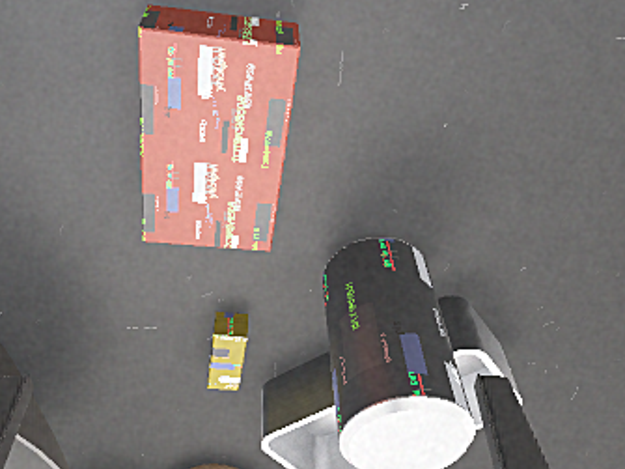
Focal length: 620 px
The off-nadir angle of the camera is 39°.
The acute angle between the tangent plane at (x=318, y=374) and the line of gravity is 0°.
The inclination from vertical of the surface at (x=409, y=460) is 90°.
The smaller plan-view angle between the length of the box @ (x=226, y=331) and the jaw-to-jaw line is 80°.
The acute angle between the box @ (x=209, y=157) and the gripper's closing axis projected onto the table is 82°.
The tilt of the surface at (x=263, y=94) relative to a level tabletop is 0°.
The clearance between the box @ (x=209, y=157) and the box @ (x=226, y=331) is 7.9 cm.
